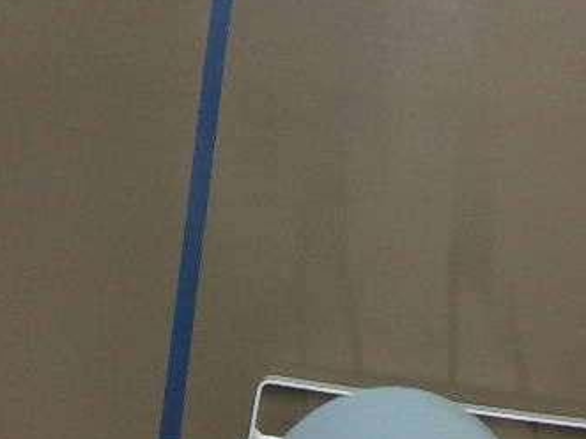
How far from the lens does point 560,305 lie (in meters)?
0.401

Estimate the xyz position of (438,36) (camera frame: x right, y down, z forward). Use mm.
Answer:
(74, -93, 408)

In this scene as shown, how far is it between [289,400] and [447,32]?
0.199m

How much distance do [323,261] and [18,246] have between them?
5.83 inches

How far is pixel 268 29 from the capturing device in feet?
1.351

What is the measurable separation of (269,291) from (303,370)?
0.042 meters

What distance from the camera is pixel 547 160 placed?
40.4cm

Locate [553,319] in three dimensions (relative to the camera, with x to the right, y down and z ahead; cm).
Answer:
(12.9, 5.0, 40.1)

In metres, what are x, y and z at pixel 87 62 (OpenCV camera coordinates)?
(-0.103, -0.079, 0.415)

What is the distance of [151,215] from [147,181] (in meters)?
0.017

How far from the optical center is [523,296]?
0.402 metres

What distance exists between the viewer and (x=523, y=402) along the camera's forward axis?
40.1 centimetres

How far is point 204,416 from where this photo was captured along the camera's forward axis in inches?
16.04

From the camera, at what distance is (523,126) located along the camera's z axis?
40.5 cm

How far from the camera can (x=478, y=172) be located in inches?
15.95

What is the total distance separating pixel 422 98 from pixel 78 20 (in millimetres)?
178

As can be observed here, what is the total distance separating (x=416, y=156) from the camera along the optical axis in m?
0.407

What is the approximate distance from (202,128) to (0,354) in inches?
5.69
